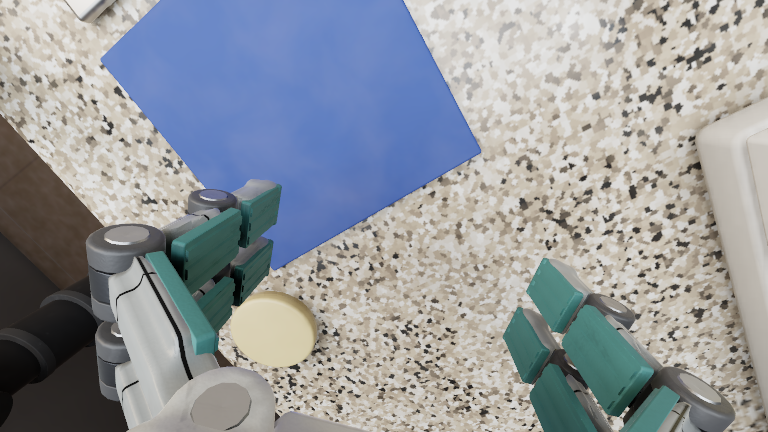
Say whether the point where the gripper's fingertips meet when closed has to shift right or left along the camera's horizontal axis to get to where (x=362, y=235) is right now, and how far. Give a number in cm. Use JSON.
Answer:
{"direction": "left", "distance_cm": 2.4}

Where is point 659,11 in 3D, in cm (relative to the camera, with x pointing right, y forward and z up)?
(15.3, 17.2, 11.3)

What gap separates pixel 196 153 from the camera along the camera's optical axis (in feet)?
0.708

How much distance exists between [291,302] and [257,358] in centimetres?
6.6

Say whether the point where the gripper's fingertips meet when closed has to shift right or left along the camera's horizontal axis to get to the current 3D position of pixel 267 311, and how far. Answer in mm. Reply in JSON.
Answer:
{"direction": "left", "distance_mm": 101}

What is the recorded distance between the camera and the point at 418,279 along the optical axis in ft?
0.800

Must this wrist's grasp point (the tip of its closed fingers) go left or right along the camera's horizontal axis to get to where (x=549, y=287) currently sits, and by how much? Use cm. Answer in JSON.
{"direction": "right", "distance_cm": 6.2}

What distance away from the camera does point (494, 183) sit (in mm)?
213

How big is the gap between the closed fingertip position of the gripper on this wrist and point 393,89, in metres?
0.111

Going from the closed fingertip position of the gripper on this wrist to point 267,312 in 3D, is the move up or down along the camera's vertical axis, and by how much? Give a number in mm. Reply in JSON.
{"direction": "down", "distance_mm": 54}

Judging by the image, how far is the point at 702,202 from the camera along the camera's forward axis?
0.208 m

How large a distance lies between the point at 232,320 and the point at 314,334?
68 millimetres

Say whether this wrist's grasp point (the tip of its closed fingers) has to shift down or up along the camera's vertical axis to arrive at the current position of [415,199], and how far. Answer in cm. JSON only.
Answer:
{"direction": "up", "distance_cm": 3.5}

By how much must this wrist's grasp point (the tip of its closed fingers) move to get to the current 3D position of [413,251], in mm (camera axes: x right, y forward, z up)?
(15, 89, -4)

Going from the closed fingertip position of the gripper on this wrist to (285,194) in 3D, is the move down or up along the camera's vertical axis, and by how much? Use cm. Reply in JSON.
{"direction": "up", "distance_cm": 3.9}

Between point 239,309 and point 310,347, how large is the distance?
6.6cm

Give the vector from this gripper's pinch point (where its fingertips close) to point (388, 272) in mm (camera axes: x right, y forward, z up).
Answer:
(-4, 97, -21)

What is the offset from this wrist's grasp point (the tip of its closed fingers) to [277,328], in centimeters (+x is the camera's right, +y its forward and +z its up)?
(-9.5, 10.8, -6.9)

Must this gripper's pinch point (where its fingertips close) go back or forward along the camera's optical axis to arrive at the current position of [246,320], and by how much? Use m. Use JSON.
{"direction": "forward", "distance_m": 0.107}

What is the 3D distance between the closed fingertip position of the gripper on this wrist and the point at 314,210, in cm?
10.1
